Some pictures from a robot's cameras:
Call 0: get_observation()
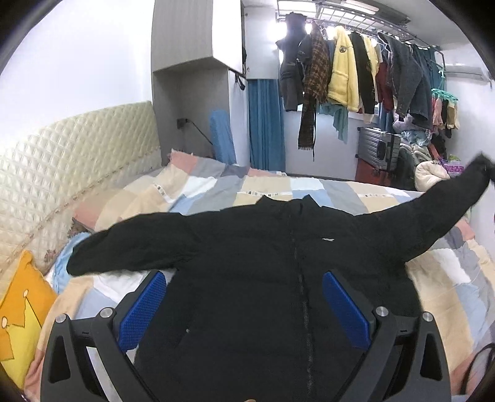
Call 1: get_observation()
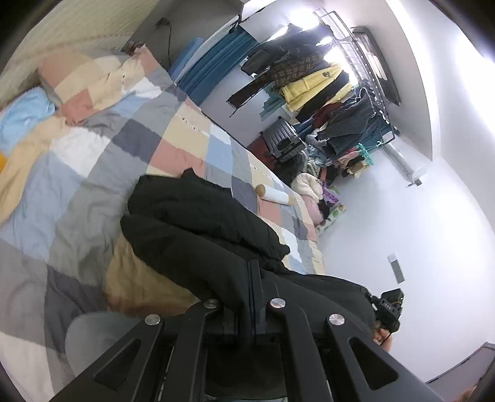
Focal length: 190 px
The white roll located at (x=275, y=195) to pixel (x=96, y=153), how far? 0.944 metres
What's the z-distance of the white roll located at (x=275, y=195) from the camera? 1.122 metres
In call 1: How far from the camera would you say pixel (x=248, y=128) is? 2.621 metres
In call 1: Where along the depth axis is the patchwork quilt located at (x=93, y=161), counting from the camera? 0.382 metres
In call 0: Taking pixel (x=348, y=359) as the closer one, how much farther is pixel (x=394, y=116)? 1.306 metres
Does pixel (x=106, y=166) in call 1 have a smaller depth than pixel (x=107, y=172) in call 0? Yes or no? Yes
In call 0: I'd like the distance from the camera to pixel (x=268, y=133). 2.087 metres
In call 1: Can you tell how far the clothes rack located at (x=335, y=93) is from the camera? 1.275 metres
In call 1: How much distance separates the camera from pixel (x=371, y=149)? 2.060 metres
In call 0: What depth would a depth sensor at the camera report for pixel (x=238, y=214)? 0.606 metres
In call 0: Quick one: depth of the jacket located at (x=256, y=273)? 0.411 metres
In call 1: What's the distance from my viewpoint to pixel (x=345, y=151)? 1.837 metres
